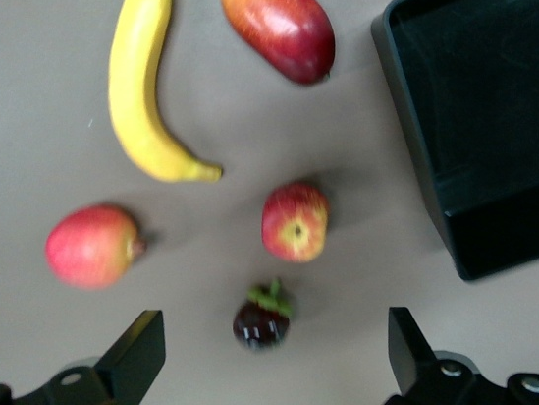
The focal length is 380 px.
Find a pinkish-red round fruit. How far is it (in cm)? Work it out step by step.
Pixel: (95, 243)
Edges: (64, 217), (122, 276)
Apparent size = sqrt((122 - 64)^2 + (276 - 217)^2) = 83 px
Physical size: about 7.7 cm
Depth = focal length * physical size / apparent size = 380 * 7.7 / 83 = 35.3 cm
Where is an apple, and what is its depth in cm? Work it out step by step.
Pixel: (296, 210)
Edges: (289, 260), (299, 182)
Apparent size = sqrt((299 - 289)^2 + (260 - 182)^2) = 79 px
Physical size: about 7.5 cm
Depth = focal length * physical size / apparent size = 380 * 7.5 / 79 = 36.1 cm
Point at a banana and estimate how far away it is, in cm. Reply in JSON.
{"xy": [147, 144], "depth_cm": 34.5}
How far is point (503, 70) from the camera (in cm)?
36.5
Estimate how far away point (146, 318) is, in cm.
14.1
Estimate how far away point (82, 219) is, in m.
0.35
